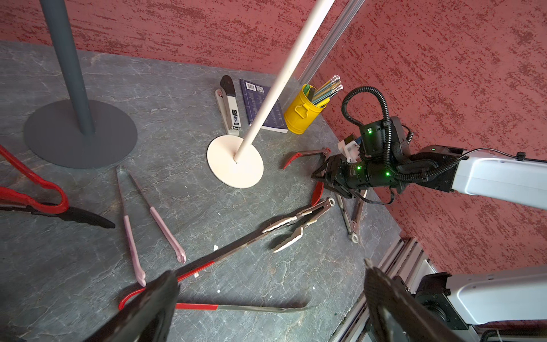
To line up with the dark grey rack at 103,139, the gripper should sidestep left.
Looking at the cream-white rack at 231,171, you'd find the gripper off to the right in this shot.
